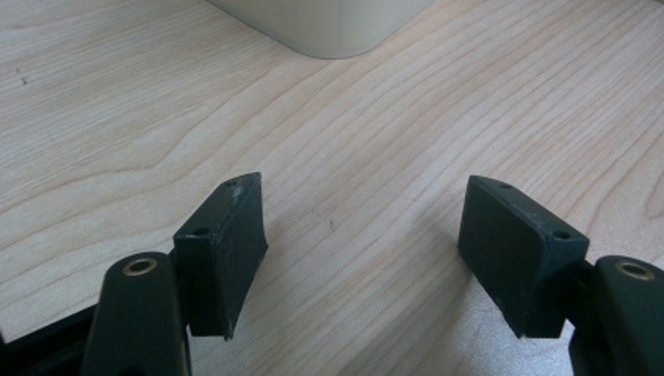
Along the camera's viewing axis, the table located at [376, 157] is 122 mm out.
The z-distance from the camera to the point at [451, 39] is 151 mm.
From where the picture was taken, the point at [24, 234] is about 109 mm away.
